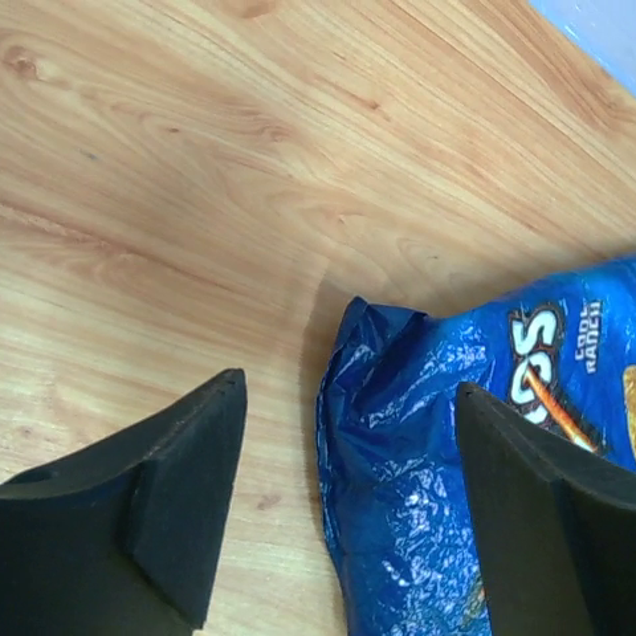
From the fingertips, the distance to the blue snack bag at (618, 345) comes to 16.3 centimetres.
